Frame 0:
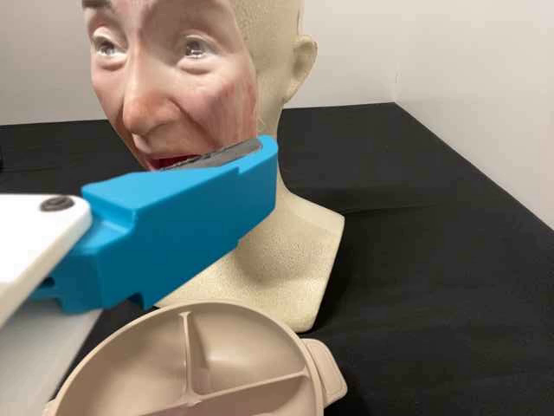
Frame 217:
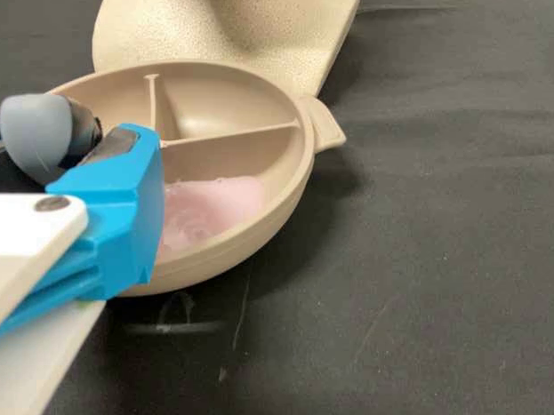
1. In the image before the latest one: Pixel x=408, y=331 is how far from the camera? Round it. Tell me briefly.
Pixel x=408, y=331 sits about 34 centimeters away.
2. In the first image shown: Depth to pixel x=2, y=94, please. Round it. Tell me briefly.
91 centimeters or so.
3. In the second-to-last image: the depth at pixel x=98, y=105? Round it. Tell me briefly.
Approximately 92 centimeters.
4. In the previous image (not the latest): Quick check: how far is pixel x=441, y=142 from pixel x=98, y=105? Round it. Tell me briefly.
approx 78 centimeters
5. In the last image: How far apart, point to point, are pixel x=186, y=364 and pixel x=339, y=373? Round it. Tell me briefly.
I'd say 7 centimeters.
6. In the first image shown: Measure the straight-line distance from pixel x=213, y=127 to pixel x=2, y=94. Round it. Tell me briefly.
95 centimeters
